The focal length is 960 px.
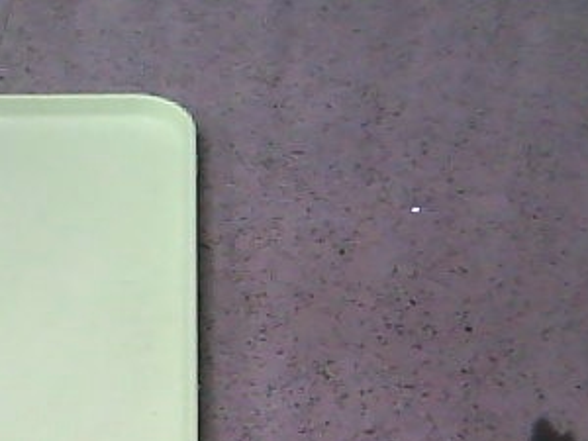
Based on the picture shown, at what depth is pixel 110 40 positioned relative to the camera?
1.930 ft

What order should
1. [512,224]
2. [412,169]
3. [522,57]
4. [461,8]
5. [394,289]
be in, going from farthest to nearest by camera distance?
[461,8] > [522,57] > [412,169] > [512,224] > [394,289]

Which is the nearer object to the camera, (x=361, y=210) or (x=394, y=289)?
(x=394, y=289)

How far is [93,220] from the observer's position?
0.457 metres

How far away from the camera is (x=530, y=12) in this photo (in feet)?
2.067

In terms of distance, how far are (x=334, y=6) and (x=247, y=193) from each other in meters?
0.197

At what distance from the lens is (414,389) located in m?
0.391

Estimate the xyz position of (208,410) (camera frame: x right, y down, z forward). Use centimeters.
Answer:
(-3.4, 7.5, 37.6)

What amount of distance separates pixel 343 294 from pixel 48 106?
0.202 m

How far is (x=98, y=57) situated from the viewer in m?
0.572

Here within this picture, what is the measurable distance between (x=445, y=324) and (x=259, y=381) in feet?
0.285

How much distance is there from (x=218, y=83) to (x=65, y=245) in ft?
0.516

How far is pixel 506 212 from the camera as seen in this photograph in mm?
479

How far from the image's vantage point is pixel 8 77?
1.810ft

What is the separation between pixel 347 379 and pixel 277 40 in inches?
10.63

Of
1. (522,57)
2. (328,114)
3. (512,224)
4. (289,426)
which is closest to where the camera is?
(289,426)

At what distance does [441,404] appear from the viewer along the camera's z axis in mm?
385

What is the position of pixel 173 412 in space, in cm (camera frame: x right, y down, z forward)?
(-4.7, 7.5, 37.2)

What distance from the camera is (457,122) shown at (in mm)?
536

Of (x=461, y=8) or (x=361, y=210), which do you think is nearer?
(x=361, y=210)

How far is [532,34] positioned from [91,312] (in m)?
0.343

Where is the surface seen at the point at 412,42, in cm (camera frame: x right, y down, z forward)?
(7.2, -10.8, 59.9)

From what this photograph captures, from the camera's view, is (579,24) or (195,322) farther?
(579,24)
